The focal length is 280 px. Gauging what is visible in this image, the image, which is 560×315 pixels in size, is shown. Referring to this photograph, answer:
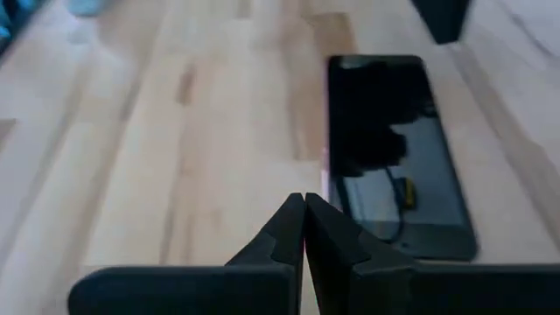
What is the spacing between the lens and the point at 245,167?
0.177m

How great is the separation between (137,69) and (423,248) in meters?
0.244

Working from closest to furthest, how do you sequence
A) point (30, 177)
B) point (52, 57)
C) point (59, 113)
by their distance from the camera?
point (30, 177) < point (59, 113) < point (52, 57)

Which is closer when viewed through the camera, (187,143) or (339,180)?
(339,180)

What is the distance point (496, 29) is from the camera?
232 millimetres

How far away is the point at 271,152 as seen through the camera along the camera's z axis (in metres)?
0.182

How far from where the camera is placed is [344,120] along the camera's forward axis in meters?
0.189

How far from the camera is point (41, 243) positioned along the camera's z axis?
6.29 inches

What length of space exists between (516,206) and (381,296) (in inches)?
6.07

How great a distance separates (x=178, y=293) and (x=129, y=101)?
0.216 meters

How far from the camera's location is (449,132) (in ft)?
0.592

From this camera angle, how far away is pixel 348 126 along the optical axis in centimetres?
18.6

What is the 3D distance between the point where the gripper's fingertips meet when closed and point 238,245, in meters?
0.059

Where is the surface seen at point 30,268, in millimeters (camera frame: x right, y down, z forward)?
(-133, 59, 153)

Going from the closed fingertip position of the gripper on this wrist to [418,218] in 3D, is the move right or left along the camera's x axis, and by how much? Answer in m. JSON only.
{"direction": "right", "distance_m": 0.064}

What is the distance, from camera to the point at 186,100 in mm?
213

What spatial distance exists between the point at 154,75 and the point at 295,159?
0.463ft

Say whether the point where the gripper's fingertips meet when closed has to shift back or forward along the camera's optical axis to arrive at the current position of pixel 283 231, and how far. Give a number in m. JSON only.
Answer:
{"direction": "back", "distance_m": 0.037}

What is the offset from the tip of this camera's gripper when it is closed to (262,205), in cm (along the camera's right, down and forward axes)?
(-1.9, 0.8, 5.4)

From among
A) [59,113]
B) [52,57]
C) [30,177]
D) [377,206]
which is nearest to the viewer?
[377,206]

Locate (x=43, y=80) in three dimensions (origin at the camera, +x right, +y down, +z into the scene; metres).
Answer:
(-0.198, -0.066, 0.238)

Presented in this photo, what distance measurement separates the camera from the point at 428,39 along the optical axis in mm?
231

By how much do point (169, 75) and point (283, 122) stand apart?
4.20 inches

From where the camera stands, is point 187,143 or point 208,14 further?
point 208,14

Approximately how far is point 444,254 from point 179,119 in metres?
0.181

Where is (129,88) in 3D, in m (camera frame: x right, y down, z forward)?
(-0.117, -0.056, 0.225)

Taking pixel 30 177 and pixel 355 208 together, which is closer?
pixel 355 208
